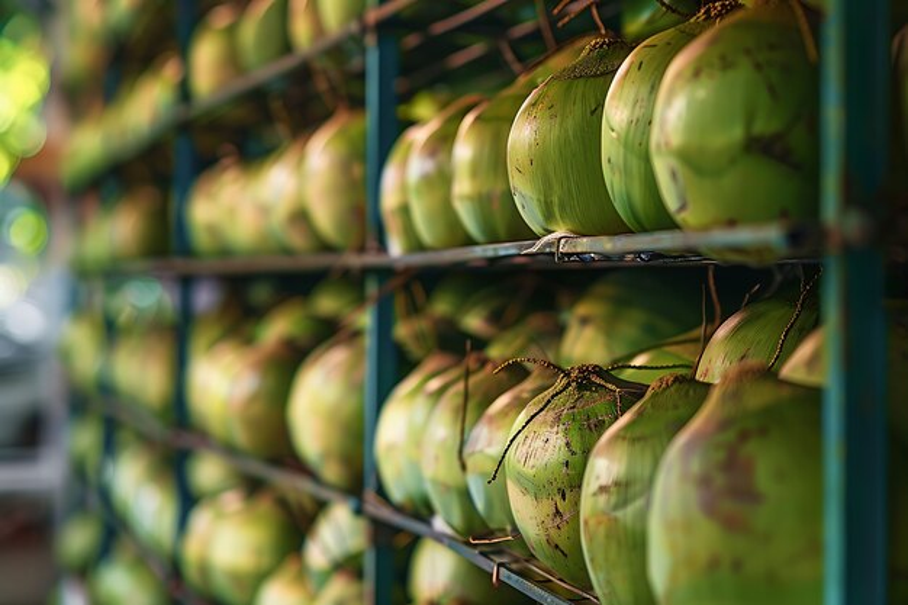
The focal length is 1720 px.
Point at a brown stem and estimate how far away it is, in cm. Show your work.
Pixel: (792, 319)
Edge pixels: (769, 369), (820, 270)
Span in pixels = √((820 − 769)² + (369 − 270)²) = 111 px
Real span ≈ 10.0 cm
Distance from the camera = focal length × real span ÷ span in pixels = 1720 × 10.0 ÷ 111 = 155.0 cm
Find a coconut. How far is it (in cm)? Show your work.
Pixel: (562, 462)
Edge pixels: (538, 557), (582, 366)
Span in pixels = √((582 − 538)² + (557 − 366)²) = 196 px
Real span ≈ 19.0 cm
Distance from the camera = focal length × real span ÷ span in pixels = 1720 × 19.0 ÷ 196 = 166.7 cm
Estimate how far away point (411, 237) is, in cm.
204.0
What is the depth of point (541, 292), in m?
2.206
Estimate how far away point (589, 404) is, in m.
1.664
